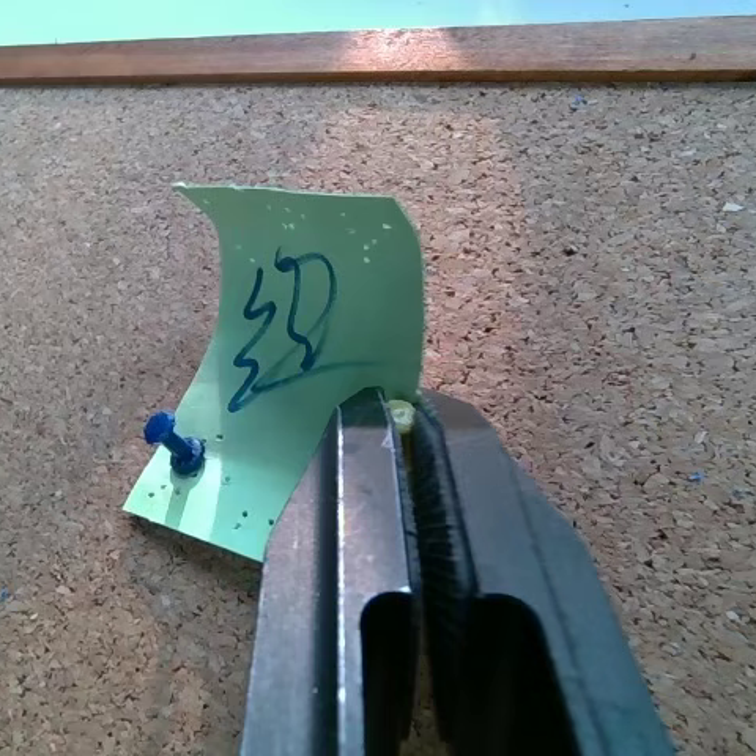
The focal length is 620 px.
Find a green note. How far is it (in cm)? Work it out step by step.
Position in the image: (289, 370)
Edges: (253, 559), (312, 195)
Size in the image = √((312 − 253)² + (559 − 195)²) = 369 px
Actual size ≈ 6.3 cm
Depth = focal length × actual size ÷ size in the image = 620 × 6.3 ÷ 369 = 10.6 cm
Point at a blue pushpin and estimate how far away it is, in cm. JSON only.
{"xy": [174, 441], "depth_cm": 11.3}
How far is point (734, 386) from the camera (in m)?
0.099
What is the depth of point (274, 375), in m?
0.117
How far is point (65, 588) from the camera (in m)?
0.115
